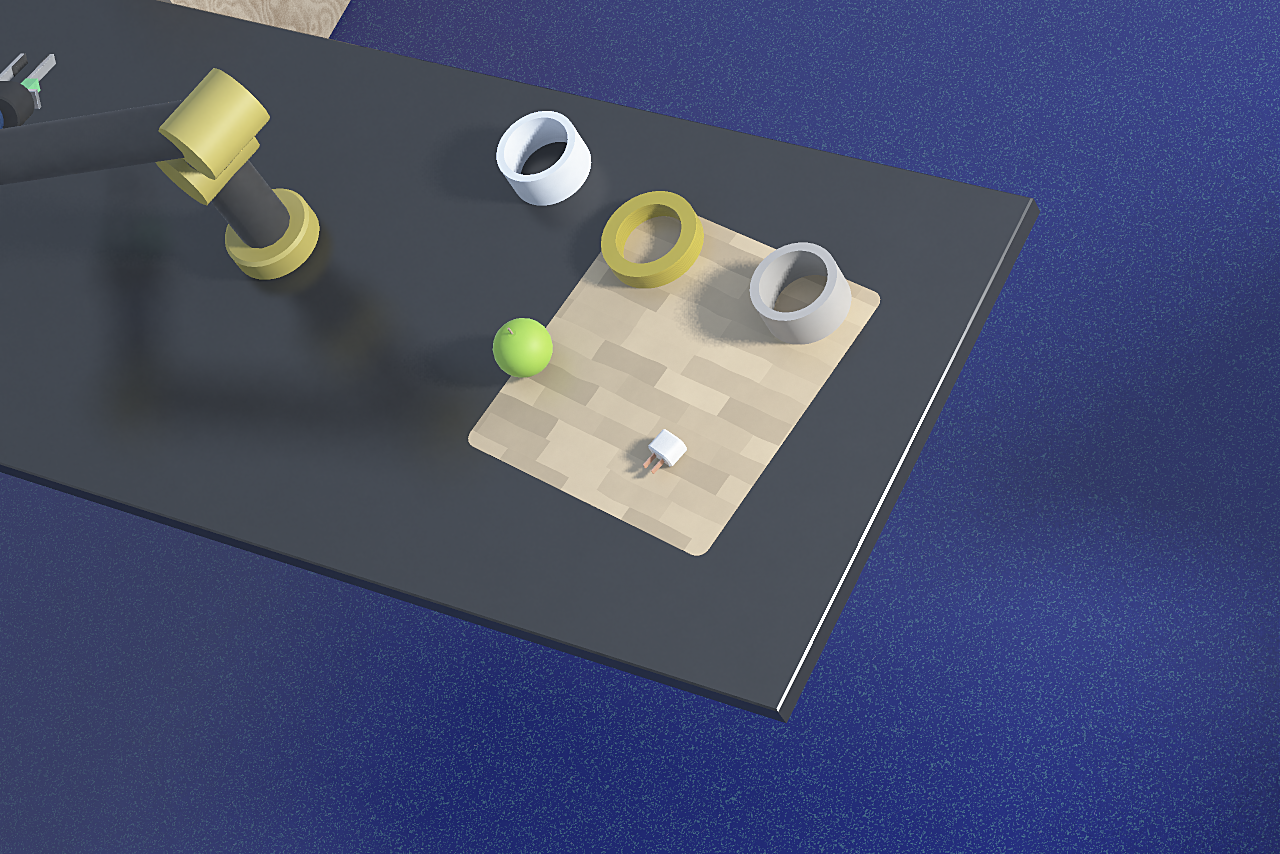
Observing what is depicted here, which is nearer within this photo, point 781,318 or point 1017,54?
point 781,318

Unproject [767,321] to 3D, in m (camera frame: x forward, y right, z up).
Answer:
(3.985, 0.133, 0.110)

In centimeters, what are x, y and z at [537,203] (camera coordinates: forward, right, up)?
(422.3, -11.3, 24.7)

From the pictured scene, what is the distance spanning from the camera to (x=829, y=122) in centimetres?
516.3

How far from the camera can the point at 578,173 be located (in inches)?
165.59

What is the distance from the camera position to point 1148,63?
16.470 ft

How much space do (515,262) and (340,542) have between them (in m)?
0.372

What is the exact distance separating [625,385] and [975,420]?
894 millimetres

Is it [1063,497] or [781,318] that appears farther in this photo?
[1063,497]

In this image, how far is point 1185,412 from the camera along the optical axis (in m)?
4.726

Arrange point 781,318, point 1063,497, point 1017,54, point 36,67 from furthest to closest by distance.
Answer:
point 1017,54 > point 1063,497 > point 36,67 > point 781,318

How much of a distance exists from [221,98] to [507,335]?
1.288ft

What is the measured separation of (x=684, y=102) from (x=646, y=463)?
1385 mm

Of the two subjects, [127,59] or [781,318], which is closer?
[781,318]

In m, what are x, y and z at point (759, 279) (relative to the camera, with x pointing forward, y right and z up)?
(4.001, 0.125, 0.154)

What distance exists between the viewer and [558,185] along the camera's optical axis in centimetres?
419.7

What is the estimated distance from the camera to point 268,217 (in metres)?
4.262

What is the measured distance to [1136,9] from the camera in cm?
507.3

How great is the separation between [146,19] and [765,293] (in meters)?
0.995

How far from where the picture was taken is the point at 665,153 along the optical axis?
4198 mm

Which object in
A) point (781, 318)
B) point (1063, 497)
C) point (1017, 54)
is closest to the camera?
point (781, 318)

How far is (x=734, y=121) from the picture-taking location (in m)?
5.224

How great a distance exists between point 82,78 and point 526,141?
2.118 feet
